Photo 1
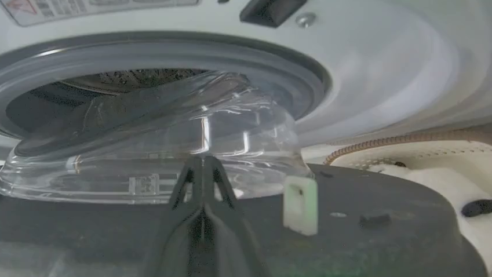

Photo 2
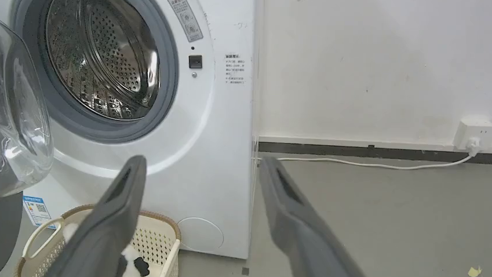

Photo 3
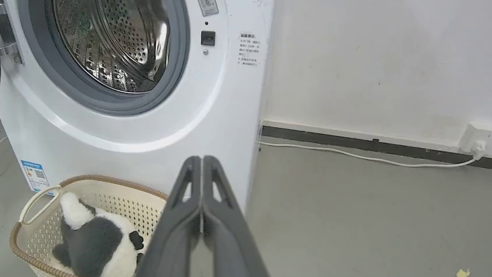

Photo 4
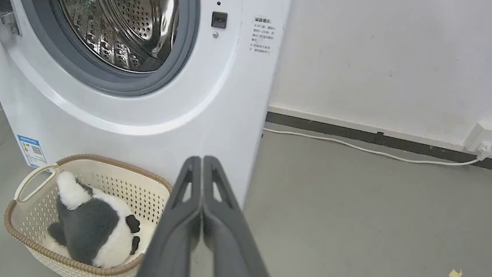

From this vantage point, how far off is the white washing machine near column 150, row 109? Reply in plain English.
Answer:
The z-distance from the camera to the white washing machine near column 150, row 109 is 20.7 inches.
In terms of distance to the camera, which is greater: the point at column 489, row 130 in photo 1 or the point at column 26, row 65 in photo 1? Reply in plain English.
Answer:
Of the point at column 489, row 130 in photo 1 and the point at column 26, row 65 in photo 1, the more remote from the camera is the point at column 489, row 130 in photo 1.
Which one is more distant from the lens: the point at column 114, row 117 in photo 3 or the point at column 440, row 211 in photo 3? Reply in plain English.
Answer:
Between the point at column 114, row 117 in photo 3 and the point at column 440, row 211 in photo 3, the greater distance from the camera belongs to the point at column 440, row 211 in photo 3.
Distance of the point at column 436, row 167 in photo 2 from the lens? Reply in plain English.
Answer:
The point at column 436, row 167 in photo 2 lies at roughly 41.3 inches from the camera.
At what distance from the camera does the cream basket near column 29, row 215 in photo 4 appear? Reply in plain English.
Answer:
The depth of the cream basket near column 29, row 215 in photo 4 is 19.7 inches.
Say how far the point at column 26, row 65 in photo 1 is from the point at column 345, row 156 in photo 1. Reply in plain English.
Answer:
The straight-line distance between the point at column 26, row 65 in photo 1 and the point at column 345, row 156 in photo 1 is 17.9 inches.
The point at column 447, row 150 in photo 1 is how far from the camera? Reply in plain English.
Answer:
Seen from the camera, the point at column 447, row 150 in photo 1 lies at a depth of 16.0 inches.
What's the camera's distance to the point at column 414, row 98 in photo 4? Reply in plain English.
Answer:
The camera sees the point at column 414, row 98 in photo 4 at a depth of 38.1 inches.
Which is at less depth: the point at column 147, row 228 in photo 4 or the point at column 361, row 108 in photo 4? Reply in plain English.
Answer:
Between the point at column 361, row 108 in photo 4 and the point at column 147, row 228 in photo 4, the nearer to the camera turns out to be the point at column 147, row 228 in photo 4.
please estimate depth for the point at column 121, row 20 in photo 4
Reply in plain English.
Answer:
Relative to the camera, the point at column 121, row 20 in photo 4 sits at a depth of 29.8 inches.
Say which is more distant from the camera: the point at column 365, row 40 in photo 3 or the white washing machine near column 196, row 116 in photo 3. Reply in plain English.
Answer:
Checking the point at column 365, row 40 in photo 3 against the white washing machine near column 196, row 116 in photo 3, the farther from the camera turns out to be the point at column 365, row 40 in photo 3.
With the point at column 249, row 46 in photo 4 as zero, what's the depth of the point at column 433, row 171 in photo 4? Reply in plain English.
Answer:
Relative to the point at column 249, row 46 in photo 4, the point at column 433, row 171 in photo 4 is further back by 23.1 inches.
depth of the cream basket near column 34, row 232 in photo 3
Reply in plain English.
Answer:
Looking through the camera, the cream basket near column 34, row 232 in photo 3 is about 20.1 inches away.
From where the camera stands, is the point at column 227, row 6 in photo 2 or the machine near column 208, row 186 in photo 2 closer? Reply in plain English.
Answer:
Comparing how far the point at column 227, row 6 in photo 2 and the machine near column 208, row 186 in photo 2 are from the camera, the nearer is the point at column 227, row 6 in photo 2.
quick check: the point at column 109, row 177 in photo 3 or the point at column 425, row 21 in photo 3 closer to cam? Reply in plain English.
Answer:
Of the point at column 109, row 177 in photo 3 and the point at column 425, row 21 in photo 3, the one in front from the camera's view is the point at column 109, row 177 in photo 3.
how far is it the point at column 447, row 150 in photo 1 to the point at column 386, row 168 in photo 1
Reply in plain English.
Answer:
Going straight from the point at column 447, row 150 in photo 1 to the point at column 386, row 168 in photo 1 covers 3.7 inches.
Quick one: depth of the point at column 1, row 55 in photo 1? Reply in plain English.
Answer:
From the lens, the point at column 1, row 55 in photo 1 is about 4.4 inches away.
